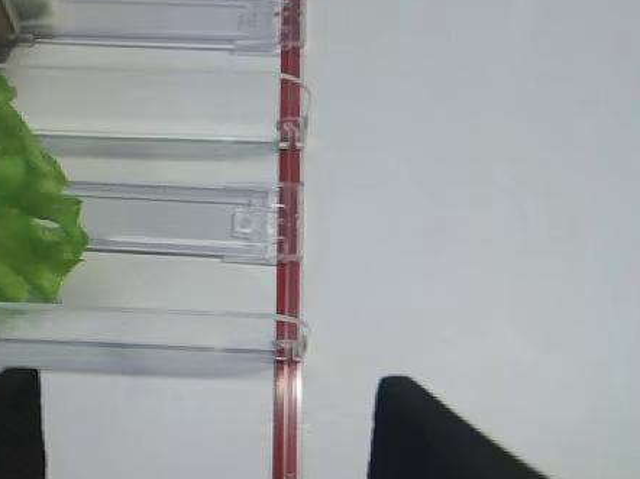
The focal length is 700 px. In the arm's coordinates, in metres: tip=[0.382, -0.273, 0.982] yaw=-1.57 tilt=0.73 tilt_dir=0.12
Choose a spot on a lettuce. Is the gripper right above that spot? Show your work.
Lettuce: at (0, 235)
Where the gripper would land: (259, 473)
Offset right in the picture ≈ -0.099 m
Offset up in the picture ≈ 0.088 m
Picture right, in the arm's axes = (cos(yaw), sin(yaw)) = (cos(-1.57), sin(-1.57)) = (0.001, -1.000)
Picture up, in the arm's axes = (-sin(yaw), cos(yaw)) = (1.000, 0.001)
Move = offset right × picture right + offset up × picture up = -0.099 × (0.001, -1.000) + 0.088 × (1.000, 0.001) = (0.088, 0.099) m
Target = tip + move = (0.382, -0.273) + (0.088, 0.099) = (0.470, -0.174) m
Distance to move = √(0.088² + 0.099²) = 0.132 m
Lined up (within 0.02 m)? 0.132 ≥ 0.02, so no
